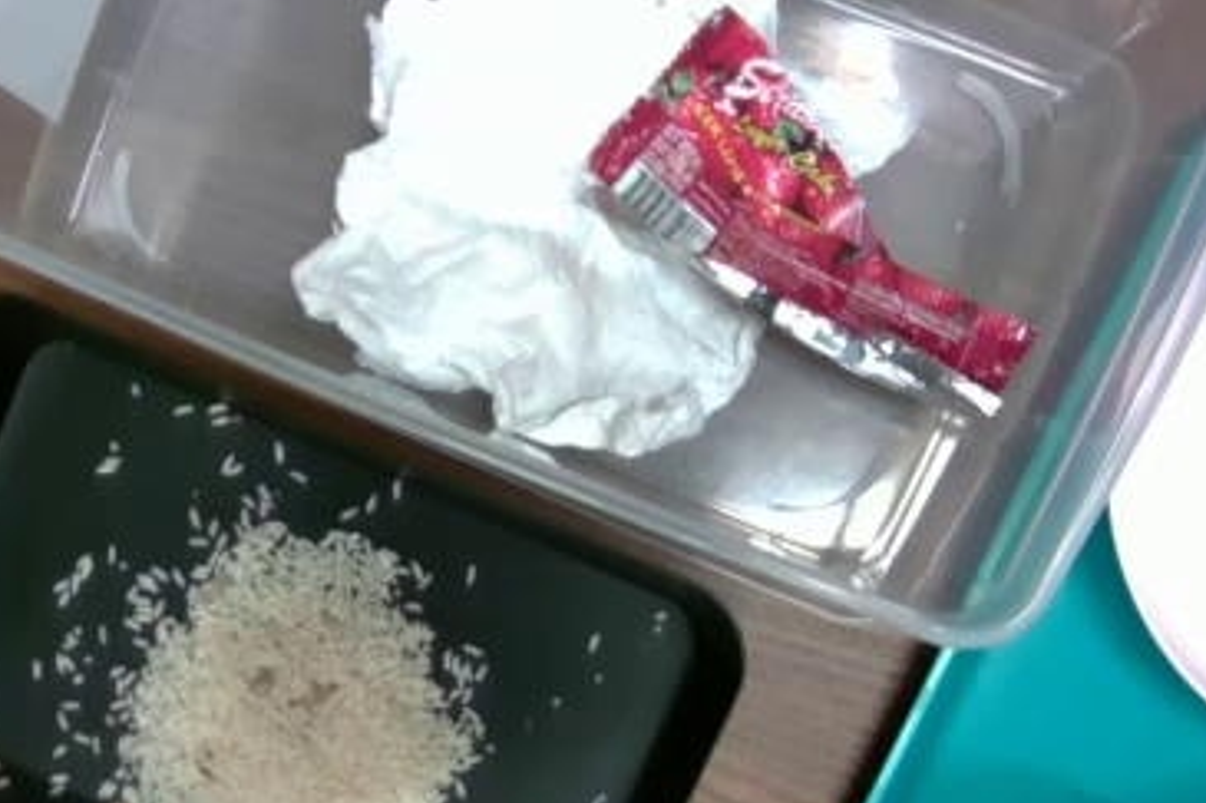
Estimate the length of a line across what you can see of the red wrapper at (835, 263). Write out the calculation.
Real size ≈ 13.0 cm
Opposite edges: (657, 86), (980, 408)
Size in the image = sqrt((980 - 657)^2 + (408 - 86)^2) = 456 px
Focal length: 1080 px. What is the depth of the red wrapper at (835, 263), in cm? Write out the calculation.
Distance from the camera = focal length * real size / size in the image = 1080 * 13.0 / 456 = 30.8 cm
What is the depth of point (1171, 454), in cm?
32.7
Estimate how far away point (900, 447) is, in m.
0.340
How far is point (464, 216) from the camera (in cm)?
33.2
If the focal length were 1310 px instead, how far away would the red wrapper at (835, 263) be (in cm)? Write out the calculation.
Distance from the camera = focal length * real size / size in the image = 1310 * 13.0 / 456 = 37.3 cm
